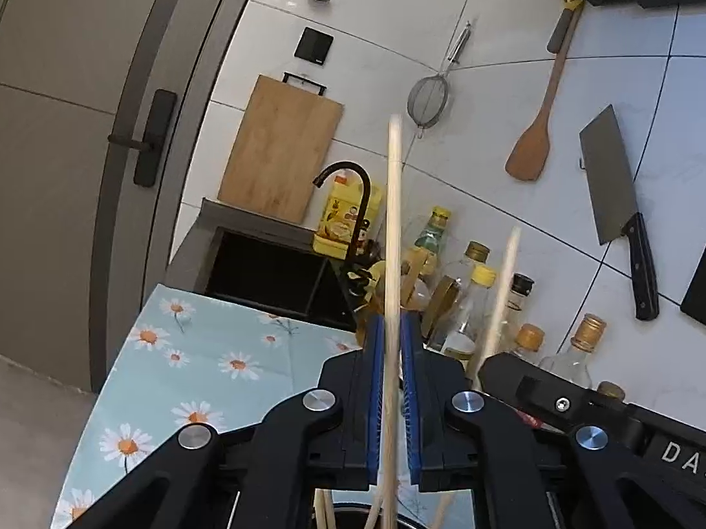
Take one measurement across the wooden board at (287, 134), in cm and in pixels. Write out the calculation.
True size ≈ 36.3 cm
Edge pixels: (261, 213), (302, 90)
Size in the image = √((302 − 261)² + (213 − 90)²) = 130 px
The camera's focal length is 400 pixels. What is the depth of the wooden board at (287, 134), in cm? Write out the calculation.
Depth = focal length × true size / size in the image = 400 × 36.3 / 130 = 111.7 cm
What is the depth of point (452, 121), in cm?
97.6
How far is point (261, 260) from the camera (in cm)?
104.8
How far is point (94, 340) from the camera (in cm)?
106.1
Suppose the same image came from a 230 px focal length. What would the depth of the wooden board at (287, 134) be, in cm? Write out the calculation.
Depth = focal length × true size / size in the image = 230 × 36.3 / 130 = 64.2 cm
